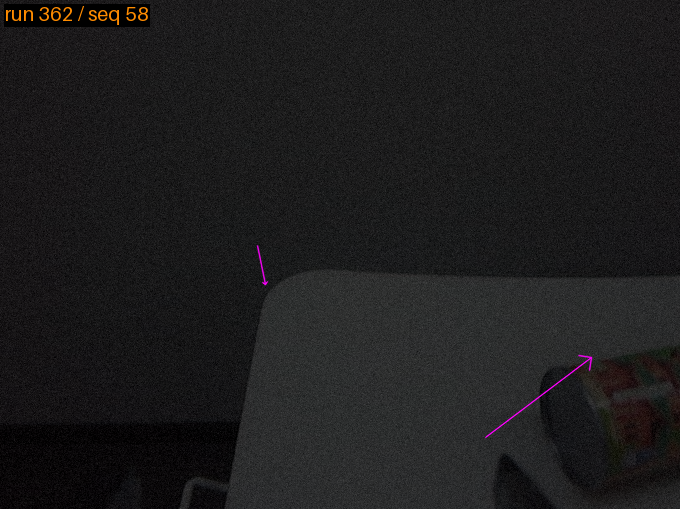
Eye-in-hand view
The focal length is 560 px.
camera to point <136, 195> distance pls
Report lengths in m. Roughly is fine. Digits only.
0.86
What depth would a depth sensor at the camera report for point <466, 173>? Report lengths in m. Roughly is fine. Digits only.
0.82
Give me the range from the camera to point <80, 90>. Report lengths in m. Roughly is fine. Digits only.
0.77
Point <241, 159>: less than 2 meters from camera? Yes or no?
yes
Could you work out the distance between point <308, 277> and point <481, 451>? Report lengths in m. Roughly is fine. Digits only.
0.22
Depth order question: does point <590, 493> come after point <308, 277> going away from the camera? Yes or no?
no
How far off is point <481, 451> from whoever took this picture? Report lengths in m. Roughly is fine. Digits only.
0.34
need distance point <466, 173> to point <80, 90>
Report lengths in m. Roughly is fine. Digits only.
0.54
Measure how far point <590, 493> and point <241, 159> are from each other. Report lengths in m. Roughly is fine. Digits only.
0.64
